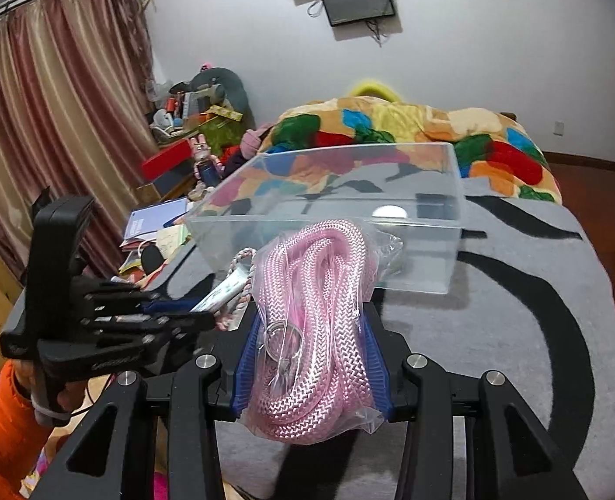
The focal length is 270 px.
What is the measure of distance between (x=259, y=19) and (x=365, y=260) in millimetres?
1934

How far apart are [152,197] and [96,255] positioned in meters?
0.768

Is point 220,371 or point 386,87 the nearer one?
point 220,371

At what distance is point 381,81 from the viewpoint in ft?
4.591

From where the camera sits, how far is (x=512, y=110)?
1169 mm

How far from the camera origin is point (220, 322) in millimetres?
217

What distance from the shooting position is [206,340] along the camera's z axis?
22.3cm

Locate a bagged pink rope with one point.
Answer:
(314, 303)

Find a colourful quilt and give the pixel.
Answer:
[401,128]

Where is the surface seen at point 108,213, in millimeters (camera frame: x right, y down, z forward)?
(-1316, -232, 1422)

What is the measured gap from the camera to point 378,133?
76.9 centimetres

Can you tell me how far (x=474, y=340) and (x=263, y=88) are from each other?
196.4 centimetres

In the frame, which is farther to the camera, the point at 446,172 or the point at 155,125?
the point at 155,125

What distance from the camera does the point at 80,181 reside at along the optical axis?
121.0 centimetres

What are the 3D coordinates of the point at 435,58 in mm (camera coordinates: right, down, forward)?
(761, -1132, 1170)

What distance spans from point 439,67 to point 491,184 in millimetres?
1290

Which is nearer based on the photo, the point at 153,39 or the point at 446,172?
the point at 446,172

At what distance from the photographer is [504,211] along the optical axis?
25.0cm

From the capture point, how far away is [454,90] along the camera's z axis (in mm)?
1264
